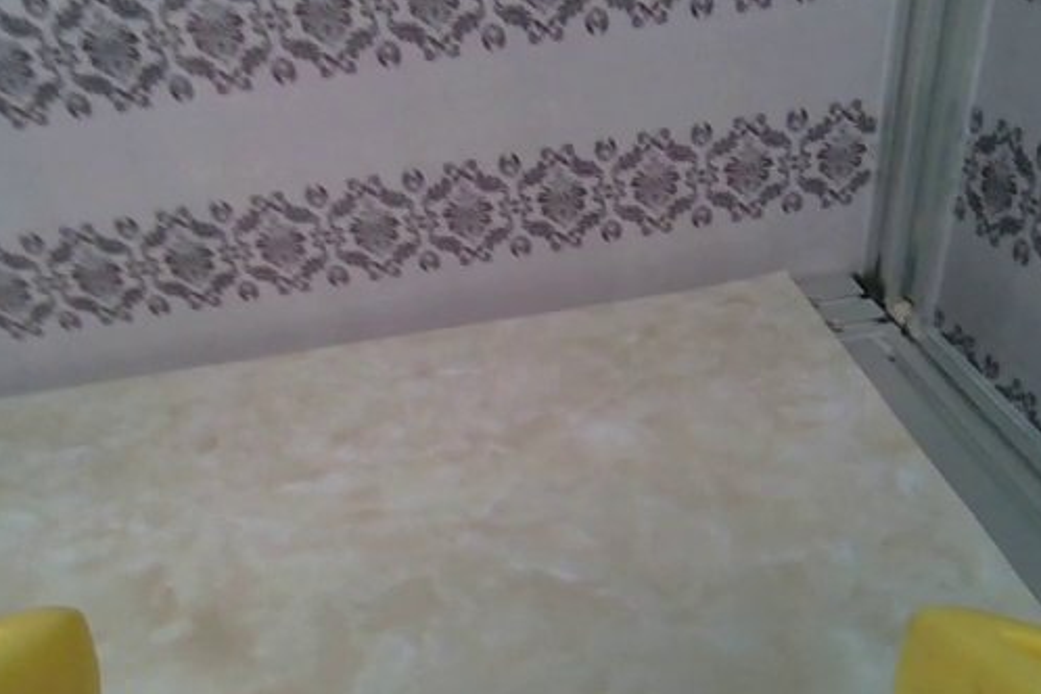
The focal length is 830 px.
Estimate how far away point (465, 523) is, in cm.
38.8
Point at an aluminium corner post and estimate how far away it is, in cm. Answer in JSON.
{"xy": [922, 57], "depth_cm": 44.4}
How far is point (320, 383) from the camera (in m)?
0.492
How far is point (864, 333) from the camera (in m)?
0.478
